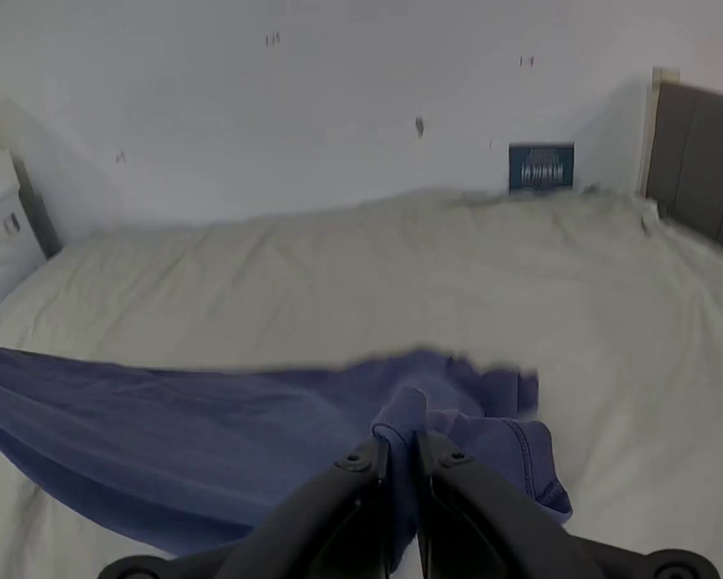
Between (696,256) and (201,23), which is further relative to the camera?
(201,23)

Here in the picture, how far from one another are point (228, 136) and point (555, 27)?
89.6 cm

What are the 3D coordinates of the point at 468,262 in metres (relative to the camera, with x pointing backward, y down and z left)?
(-0.578, -0.045, -0.176)

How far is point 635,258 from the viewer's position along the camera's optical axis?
0.47 meters

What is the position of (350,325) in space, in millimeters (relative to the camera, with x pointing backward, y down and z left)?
(-500, 50, 15)

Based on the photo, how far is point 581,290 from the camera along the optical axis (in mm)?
452

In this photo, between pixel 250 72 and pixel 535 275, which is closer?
pixel 535 275

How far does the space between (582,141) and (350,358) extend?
800 mm

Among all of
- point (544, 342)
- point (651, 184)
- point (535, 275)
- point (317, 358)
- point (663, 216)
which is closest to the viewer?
point (544, 342)

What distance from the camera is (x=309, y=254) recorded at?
0.71 meters

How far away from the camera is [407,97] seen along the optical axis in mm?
790

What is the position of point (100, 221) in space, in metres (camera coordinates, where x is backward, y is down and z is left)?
(-1.183, -0.253, 1.039)

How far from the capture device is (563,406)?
318 millimetres

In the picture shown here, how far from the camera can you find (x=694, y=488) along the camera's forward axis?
0.20 meters

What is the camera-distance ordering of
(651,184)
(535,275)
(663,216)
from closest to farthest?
(535,275)
(663,216)
(651,184)

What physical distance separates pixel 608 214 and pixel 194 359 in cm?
81.1

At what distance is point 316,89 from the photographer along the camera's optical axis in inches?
32.07

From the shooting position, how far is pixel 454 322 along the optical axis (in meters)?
0.46

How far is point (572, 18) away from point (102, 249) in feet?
4.97

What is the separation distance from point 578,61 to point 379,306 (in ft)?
2.49

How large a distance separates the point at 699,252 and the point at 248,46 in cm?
108.7

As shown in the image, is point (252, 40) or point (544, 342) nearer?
point (544, 342)

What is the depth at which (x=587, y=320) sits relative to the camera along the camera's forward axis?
0.40m
